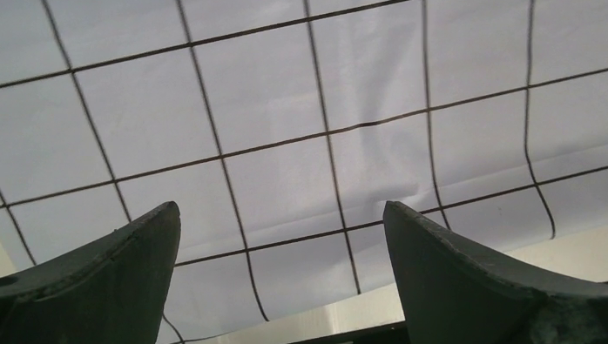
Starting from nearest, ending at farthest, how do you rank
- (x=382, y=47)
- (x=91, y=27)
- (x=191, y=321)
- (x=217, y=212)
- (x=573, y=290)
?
(x=573, y=290), (x=91, y=27), (x=382, y=47), (x=217, y=212), (x=191, y=321)

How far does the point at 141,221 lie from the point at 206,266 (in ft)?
0.68

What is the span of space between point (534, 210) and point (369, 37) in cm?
20.5

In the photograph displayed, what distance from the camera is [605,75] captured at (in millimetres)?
306

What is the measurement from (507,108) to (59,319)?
32.3 cm

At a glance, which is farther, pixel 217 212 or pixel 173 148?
pixel 217 212

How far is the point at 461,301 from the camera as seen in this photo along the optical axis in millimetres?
87

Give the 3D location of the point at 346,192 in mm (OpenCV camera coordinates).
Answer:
(34, 16, 306)

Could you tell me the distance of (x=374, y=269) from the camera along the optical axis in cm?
31.3

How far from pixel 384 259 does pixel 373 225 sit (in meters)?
0.03

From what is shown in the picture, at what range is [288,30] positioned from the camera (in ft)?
0.84

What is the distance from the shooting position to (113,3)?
0.23 metres

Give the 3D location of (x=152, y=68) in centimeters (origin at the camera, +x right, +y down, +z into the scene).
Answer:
(-10.4, -7.1, 24.9)

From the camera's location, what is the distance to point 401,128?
29.5 centimetres

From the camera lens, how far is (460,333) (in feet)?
0.29

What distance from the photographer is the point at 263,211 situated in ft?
0.99

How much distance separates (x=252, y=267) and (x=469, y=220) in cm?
18.7

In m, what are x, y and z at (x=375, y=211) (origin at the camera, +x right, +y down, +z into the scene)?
(0.058, 0.032, 0.311)

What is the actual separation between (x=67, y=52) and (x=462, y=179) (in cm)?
31.1

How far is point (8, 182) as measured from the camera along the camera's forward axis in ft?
0.86

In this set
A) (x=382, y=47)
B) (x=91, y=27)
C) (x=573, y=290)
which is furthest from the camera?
(x=382, y=47)

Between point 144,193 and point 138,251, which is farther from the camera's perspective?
point 144,193

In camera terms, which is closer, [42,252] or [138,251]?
[138,251]
